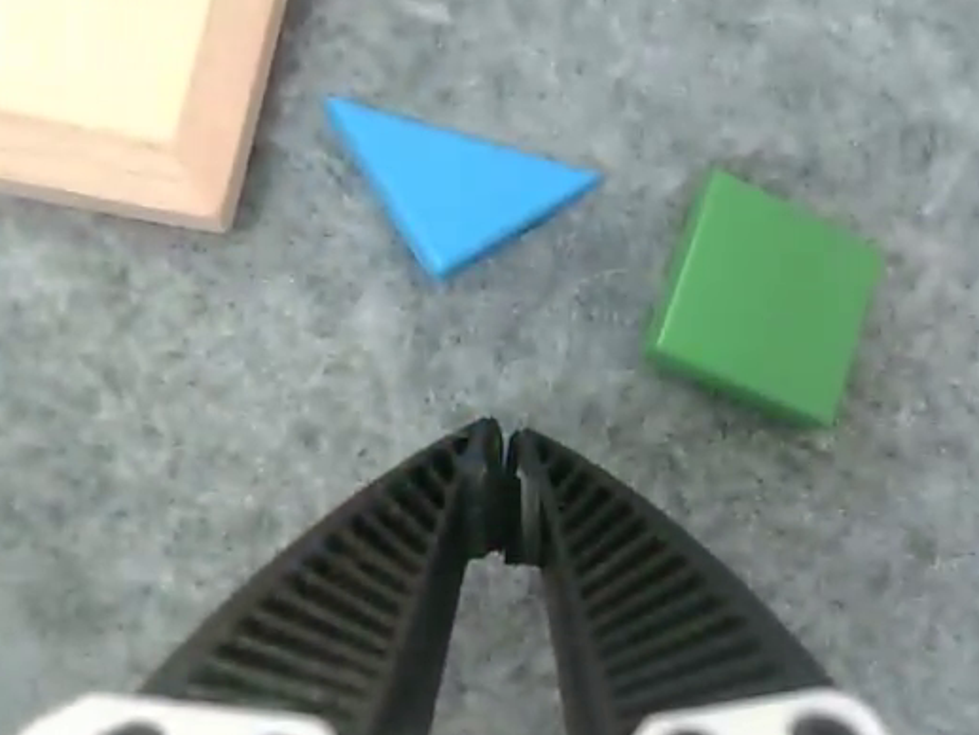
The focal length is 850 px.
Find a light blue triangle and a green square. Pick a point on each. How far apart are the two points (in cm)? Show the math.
Light blue triangle: pixel (453, 186), depth ≈ 14.4 cm
Green square: pixel (767, 296), depth ≈ 15.2 cm
Difference in the image plane ≈ 5.8 cm
Depth difference = 15.2 − 14.4 = 0.8 cm
Total distance = √(difference in the image plane² + depth difference²) = √(5.8² + 0.8²) = 5.9 cm
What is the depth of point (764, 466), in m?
0.16
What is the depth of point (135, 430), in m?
0.13
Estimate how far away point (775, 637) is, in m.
0.09
